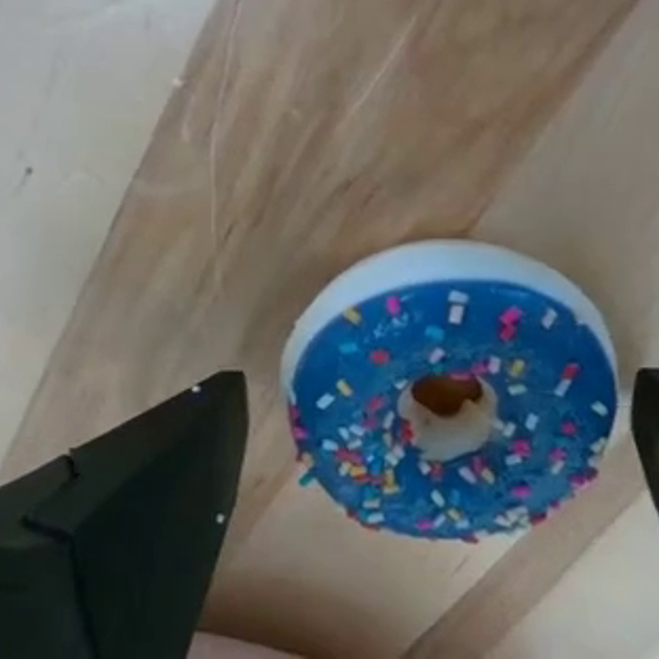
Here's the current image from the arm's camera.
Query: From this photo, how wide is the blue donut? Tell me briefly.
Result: 4.7 cm, roughly.
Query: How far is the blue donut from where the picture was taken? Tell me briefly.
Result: Estimated at 9.1 cm.
